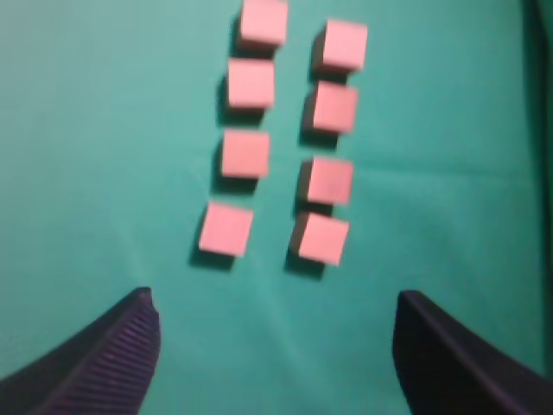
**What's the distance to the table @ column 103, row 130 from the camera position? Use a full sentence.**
In camera coordinates, the table @ column 103, row 130 has a depth of 292 mm.

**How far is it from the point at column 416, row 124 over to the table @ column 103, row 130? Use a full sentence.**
The vector from the point at column 416, row 124 to the table @ column 103, row 130 has a length of 237 mm.

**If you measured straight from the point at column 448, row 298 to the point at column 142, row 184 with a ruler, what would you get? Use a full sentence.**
The actual distance between the point at column 448, row 298 and the point at column 142, row 184 is close to 257 mm.

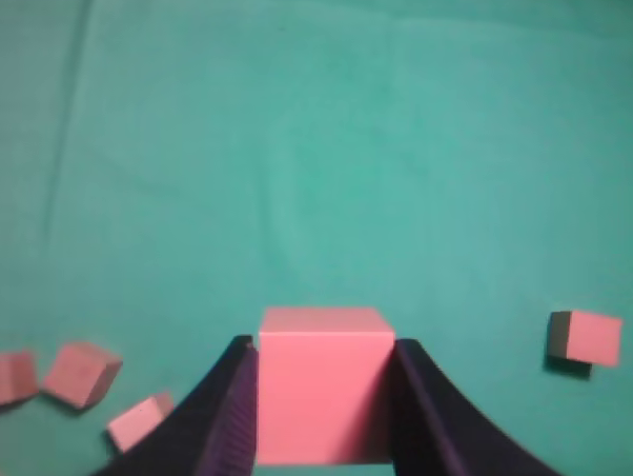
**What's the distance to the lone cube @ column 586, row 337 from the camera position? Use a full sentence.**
In camera coordinates, the lone cube @ column 586, row 337 has a depth of 316 mm.

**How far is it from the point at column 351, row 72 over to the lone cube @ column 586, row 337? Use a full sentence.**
The vector from the point at column 351, row 72 to the lone cube @ column 586, row 337 has a length of 240 mm.

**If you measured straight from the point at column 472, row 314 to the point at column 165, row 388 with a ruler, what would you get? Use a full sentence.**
The actual distance between the point at column 472, row 314 and the point at column 165, row 388 is close to 210 mm.

